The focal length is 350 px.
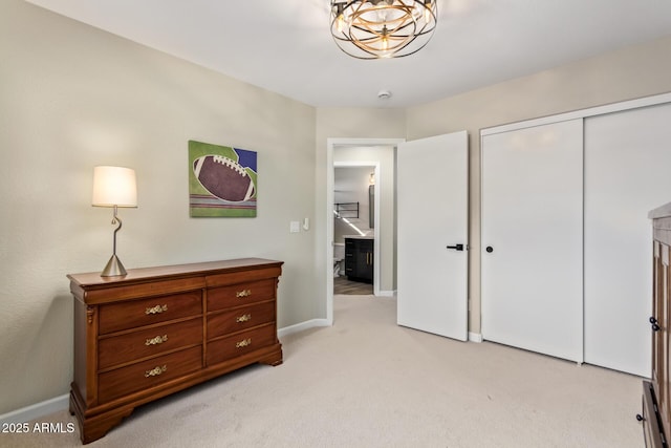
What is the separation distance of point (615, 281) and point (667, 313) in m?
1.97

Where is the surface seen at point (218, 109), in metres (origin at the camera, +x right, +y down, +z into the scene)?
(-1.00, -0.98, 2.99)

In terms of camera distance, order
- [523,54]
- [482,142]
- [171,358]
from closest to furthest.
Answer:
[171,358]
[523,54]
[482,142]

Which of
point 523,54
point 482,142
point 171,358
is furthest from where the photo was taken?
point 482,142

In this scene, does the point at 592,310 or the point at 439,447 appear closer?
the point at 439,447

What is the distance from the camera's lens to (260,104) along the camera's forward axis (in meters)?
3.32

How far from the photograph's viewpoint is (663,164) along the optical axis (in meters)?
2.47

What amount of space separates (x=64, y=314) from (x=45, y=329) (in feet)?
0.39

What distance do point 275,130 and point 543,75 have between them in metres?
2.43

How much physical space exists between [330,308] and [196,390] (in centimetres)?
174

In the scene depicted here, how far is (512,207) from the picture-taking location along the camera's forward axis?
10.4 feet

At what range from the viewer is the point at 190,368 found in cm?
229

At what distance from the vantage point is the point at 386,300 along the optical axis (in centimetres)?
512

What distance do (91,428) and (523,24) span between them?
3.45m

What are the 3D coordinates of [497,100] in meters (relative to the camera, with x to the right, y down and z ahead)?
(1.50, -1.15, 3.25)

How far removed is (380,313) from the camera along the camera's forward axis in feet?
14.4

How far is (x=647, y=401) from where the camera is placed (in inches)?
56.6

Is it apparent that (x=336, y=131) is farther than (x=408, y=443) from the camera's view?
Yes

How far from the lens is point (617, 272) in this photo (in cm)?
265

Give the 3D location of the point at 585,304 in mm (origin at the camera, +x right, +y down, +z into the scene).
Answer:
(1998, 645, 2795)

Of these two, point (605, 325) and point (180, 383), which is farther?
point (605, 325)

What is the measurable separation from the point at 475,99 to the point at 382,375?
2.65 metres

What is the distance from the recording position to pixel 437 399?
7.41ft
